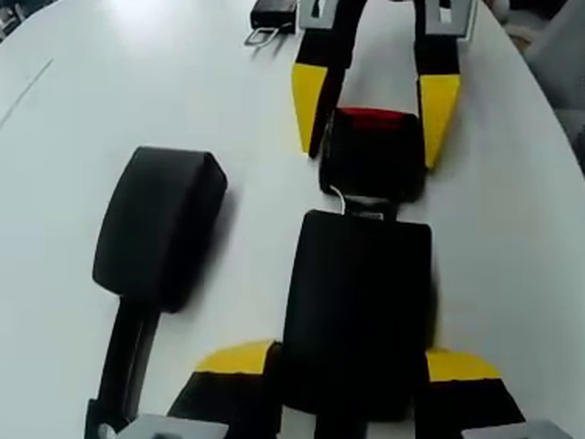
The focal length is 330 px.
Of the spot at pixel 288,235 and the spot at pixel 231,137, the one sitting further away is the spot at pixel 231,137.
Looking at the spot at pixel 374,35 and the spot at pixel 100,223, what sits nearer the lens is the spot at pixel 100,223.
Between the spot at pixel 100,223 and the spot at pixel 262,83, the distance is 143 mm.
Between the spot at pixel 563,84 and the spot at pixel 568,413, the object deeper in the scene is the spot at pixel 563,84.
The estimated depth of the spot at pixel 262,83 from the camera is 219 mm.
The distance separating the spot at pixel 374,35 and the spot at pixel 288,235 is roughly 196 mm.
